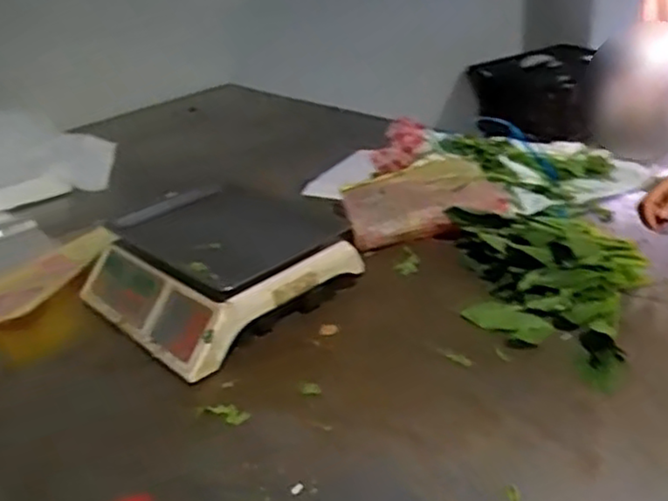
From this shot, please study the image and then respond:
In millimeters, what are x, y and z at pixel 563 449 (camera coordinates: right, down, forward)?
(250, 216, 750)

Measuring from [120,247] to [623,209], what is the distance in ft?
2.933

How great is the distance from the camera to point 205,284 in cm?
93.3

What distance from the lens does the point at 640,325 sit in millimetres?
923

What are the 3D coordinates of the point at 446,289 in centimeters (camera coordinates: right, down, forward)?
(17.5, 6.0, 106.9)

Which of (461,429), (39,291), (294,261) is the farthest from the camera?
(39,291)

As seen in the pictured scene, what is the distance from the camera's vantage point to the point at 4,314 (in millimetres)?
1107

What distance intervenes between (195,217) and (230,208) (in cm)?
6.5

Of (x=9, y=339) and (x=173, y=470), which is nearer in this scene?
(x=173, y=470)

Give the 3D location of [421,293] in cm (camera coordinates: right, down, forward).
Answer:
(13.6, 6.7, 107.7)

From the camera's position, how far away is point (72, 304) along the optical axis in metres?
1.135

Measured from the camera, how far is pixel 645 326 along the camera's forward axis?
919 mm

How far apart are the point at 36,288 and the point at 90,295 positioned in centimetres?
10.7

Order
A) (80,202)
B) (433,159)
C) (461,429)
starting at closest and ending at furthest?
1. (461,429)
2. (433,159)
3. (80,202)

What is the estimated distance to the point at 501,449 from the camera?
750 millimetres

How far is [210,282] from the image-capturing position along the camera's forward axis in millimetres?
926

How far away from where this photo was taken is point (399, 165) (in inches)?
54.68

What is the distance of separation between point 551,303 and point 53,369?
2.365 ft

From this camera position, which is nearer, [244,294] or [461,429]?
[461,429]

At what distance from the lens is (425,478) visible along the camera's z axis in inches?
28.38

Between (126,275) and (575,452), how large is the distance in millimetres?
701

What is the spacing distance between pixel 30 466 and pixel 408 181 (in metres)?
0.836

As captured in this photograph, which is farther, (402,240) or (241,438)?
(402,240)
